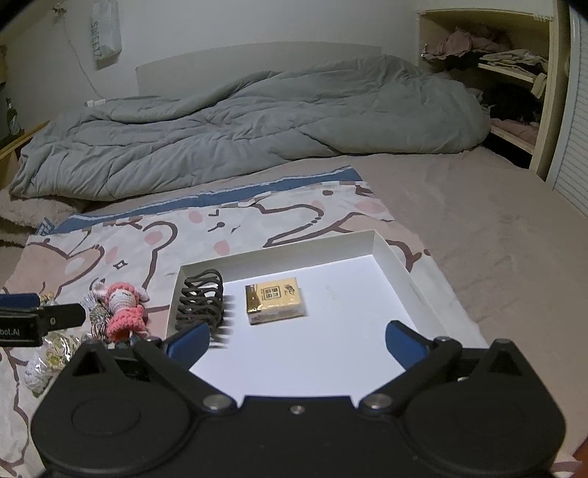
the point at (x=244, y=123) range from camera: 0.792 m
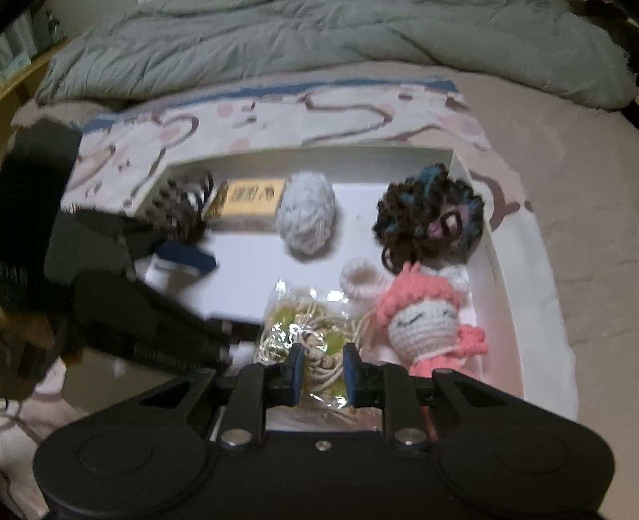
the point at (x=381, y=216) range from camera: 0.234 m
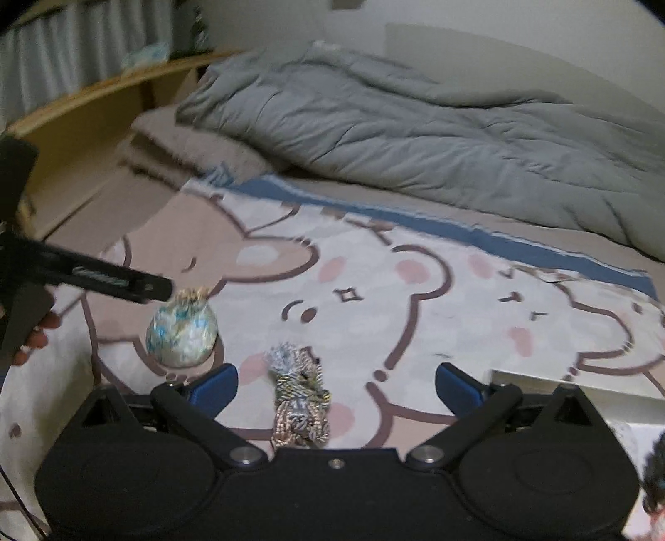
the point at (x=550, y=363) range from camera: 0.293 m
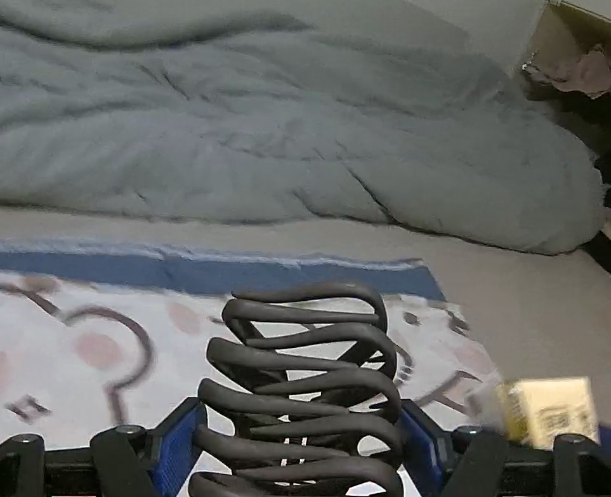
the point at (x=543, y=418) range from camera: 0.170 m
